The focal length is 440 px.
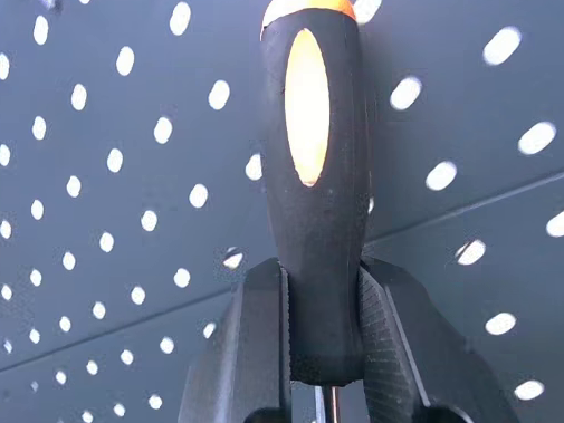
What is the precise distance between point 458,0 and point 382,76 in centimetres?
2.4

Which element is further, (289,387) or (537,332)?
(537,332)

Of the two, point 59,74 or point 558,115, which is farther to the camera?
point 59,74

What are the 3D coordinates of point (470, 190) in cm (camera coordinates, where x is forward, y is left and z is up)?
(11.6, -5.0, 0.6)

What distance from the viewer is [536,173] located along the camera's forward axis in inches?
4.32

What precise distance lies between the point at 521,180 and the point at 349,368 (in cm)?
6.8

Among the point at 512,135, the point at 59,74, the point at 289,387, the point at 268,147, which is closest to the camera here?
the point at 289,387

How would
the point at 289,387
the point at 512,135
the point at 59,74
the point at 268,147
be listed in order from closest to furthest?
1. the point at 289,387
2. the point at 268,147
3. the point at 512,135
4. the point at 59,74

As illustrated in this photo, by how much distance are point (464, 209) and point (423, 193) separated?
11 millimetres

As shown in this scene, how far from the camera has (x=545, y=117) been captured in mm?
105

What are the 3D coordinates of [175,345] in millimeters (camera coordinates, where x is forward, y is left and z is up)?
(162, 39, -50)

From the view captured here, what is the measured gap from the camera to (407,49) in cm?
11.0

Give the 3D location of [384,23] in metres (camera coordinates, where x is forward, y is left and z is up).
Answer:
(0.110, -0.025, 0.046)

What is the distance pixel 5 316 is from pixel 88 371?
4.6cm

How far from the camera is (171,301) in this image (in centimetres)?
15.6

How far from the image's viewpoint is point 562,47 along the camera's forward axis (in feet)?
0.329

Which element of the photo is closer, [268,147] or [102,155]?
[268,147]

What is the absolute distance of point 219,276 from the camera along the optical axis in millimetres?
146

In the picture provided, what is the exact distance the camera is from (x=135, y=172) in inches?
5.70

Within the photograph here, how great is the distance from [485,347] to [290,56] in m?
0.100

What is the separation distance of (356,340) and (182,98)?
87 millimetres

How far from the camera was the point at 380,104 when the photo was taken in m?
0.116

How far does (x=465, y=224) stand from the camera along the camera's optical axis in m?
0.119
